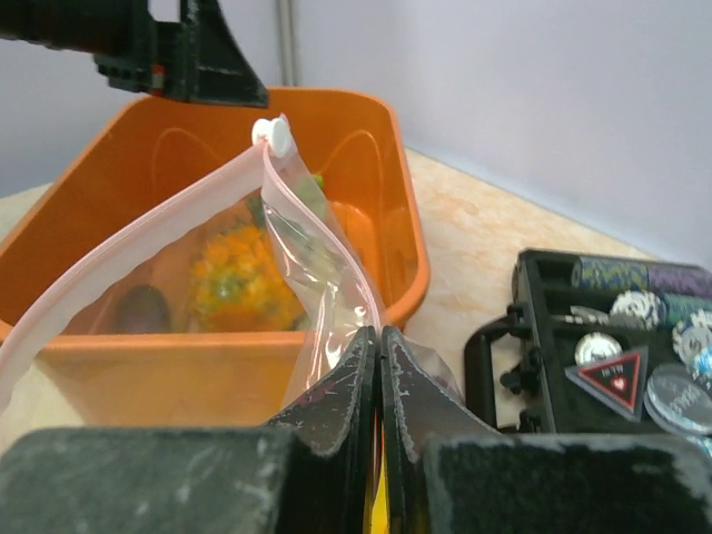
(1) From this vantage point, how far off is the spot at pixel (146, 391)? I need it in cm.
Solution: The spot at pixel (146, 391) sits about 27.3 centimetres away.
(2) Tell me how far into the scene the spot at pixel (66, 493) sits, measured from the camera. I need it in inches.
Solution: Approximately 1.3 inches.
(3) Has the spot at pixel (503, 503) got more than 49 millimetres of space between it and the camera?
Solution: nope
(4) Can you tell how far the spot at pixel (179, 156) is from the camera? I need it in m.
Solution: It's 0.572 metres away.
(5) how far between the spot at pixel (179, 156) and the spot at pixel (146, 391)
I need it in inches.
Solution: It comes to 14.5 inches.
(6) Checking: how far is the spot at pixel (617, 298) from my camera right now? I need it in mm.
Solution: It's roughly 457 millimetres from the lens.
